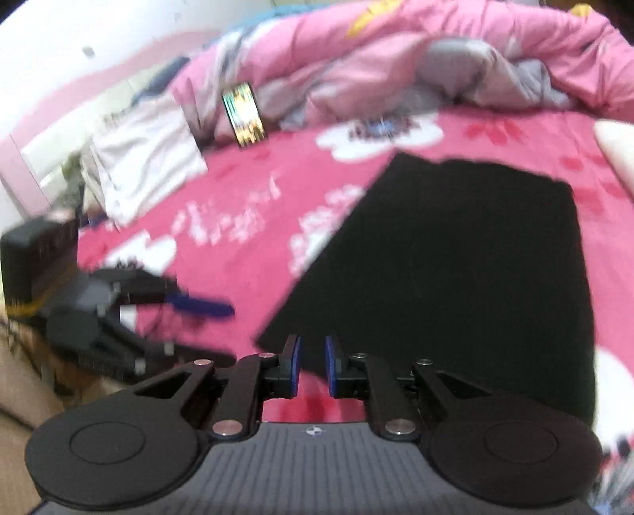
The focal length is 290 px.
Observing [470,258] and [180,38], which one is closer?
[470,258]

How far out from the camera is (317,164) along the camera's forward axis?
0.43 m

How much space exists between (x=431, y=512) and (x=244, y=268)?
274 millimetres

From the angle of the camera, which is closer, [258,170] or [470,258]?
[470,258]

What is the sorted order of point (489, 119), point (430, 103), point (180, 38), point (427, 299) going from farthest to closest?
point (180, 38) → point (430, 103) → point (489, 119) → point (427, 299)

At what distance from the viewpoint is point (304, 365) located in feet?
0.62

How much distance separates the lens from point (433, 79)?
0.42 meters

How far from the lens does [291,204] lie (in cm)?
35.5

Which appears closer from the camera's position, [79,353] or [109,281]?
[79,353]

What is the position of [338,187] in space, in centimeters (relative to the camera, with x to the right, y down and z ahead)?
(3.0, -10.3, 35.5)

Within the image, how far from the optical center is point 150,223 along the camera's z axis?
47.1cm

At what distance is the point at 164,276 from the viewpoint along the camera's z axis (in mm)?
245

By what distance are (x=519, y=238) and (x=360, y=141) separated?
1.083 ft

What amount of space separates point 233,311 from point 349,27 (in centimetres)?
57.2

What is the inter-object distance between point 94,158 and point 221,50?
0.39 metres

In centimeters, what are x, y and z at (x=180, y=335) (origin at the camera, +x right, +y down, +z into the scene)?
(-12.4, 6.0, 24.9)

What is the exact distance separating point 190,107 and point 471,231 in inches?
26.70

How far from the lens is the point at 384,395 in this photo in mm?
68

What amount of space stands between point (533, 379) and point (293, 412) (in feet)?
0.49

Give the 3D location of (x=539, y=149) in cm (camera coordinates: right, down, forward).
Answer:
(32.5, -17.5, 30.6)

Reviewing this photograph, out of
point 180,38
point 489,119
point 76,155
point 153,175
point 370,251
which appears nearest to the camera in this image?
point 370,251

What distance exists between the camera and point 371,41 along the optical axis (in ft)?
1.47

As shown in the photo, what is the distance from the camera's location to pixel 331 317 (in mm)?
209
